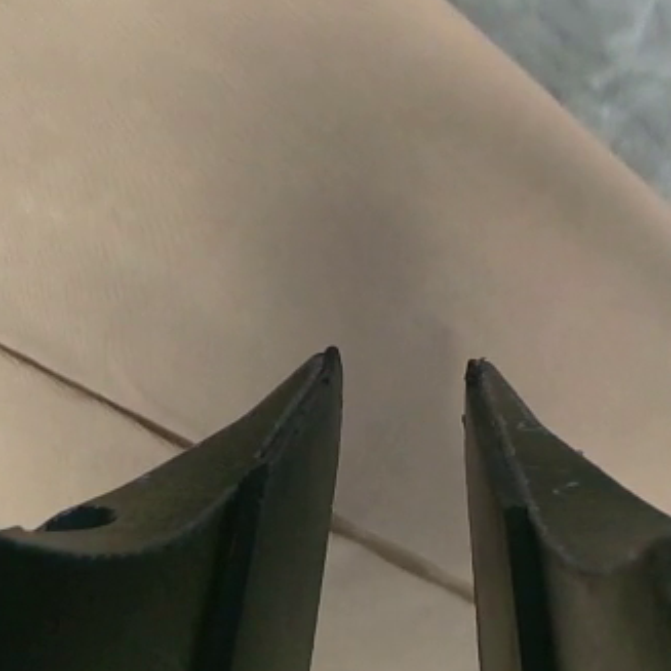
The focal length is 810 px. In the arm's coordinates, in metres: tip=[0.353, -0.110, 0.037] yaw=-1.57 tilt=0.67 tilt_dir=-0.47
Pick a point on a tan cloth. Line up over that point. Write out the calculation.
Tan cloth: pixel (120, 99)
Going straight down, the gripper lands at: (369, 331)
Offset right in the image ≈ -0.045 m
Offset up in the image ≈ 0.050 m
Image right, in the arm's axes = (cos(yaw), sin(yaw)) = (cos(-1.57), sin(-1.57)) = (0.001, -1.000)
Image up, in the arm's axes = (-sin(yaw), cos(yaw)) = (1.000, 0.001)
Move = offset right * image right + offset up * image up = -0.045 * (0.001, -1.000) + 0.050 * (1.000, 0.001) = (0.050, 0.045) m
Goal = tip + move = (0.353, -0.110) + (0.050, 0.045) = (0.403, -0.065) m
Length of the move = sqrt(0.050^2 + 0.045^2) = 0.067 m
Lined up to begin with (within 0.02 m)? 0.067 >= 0.02, so no
